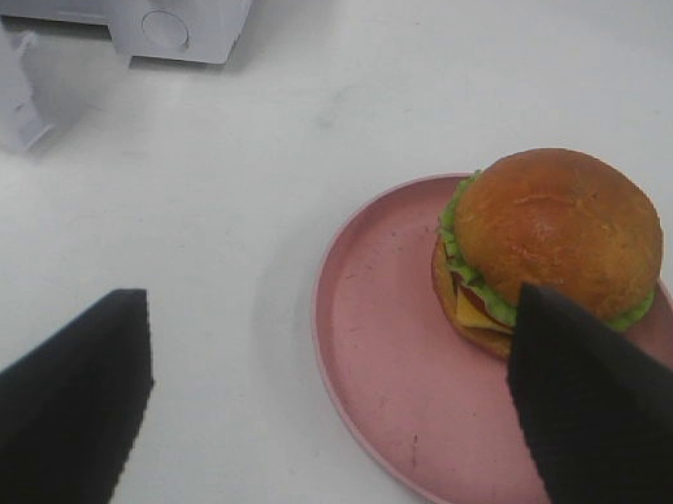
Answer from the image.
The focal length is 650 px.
Measured in the wrist cam image, the pink plate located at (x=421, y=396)'s vertical distance from the end effector's aim line is 7 in down.
In this image, the depth of the pink plate is roughly 14 in.
Measured against the claw, the pink plate lies right.
